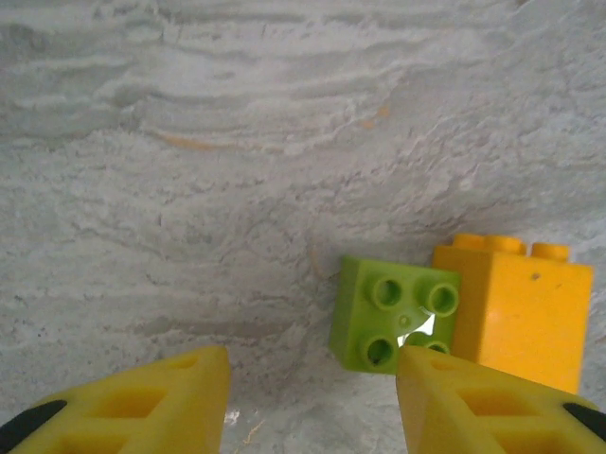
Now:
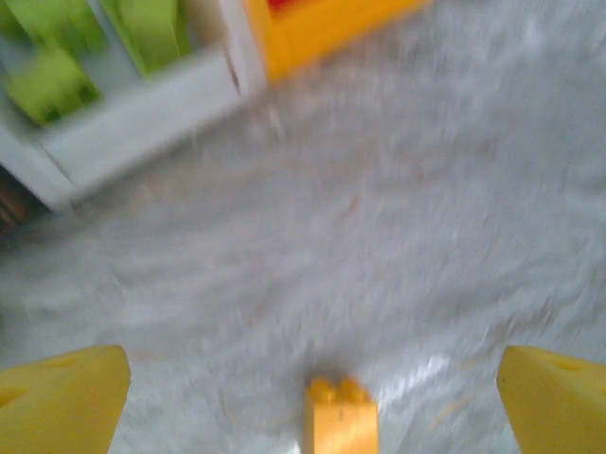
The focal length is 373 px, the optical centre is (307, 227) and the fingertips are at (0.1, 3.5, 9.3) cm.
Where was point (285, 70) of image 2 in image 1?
out of view
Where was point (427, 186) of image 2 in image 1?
out of view
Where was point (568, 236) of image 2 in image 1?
out of view
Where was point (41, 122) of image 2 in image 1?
out of view
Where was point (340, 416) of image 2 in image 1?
[533, 273]
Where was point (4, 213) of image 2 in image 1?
out of view
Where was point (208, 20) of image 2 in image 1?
out of view
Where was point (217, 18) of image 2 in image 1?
out of view
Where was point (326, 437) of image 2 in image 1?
[510, 296]
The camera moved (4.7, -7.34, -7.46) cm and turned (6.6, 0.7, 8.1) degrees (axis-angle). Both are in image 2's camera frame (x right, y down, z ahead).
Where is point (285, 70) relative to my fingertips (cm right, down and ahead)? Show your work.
Match in image 1: out of view, so can't triangulate
Depth ≈ 18.8 cm
Right of the camera = (x - centre x) × depth / focal length = (285 - 307) × 18.8 / 373 = -1.1 cm
Down from the camera = (y - centre y) × depth / focal length = (70 - 227) × 18.8 / 373 = -7.9 cm
Offset = (right, down, depth) - fingertips = (-1.1, -7.9, 18.8) - (0.1, 3.5, 9.3) = (-1.2, -11.4, 9.5) cm
Would closing now pinch that exact spot? no
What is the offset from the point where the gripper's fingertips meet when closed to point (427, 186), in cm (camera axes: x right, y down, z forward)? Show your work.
Match in image 1: out of view, so can't triangulate
Depth ≈ 23.3 cm
Right of the camera = (x - centre x) × depth / focal length = (427 - 307) × 23.3 / 373 = 7.5 cm
Down from the camera = (y - centre y) × depth / focal length = (186 - 227) × 23.3 / 373 = -2.6 cm
Offset = (right, down, depth) - fingertips = (7.5, -2.6, 23.3) - (0.1, 3.5, 9.3) = (7.4, -6.1, 14.0) cm
Would closing now pinch that exact spot? no
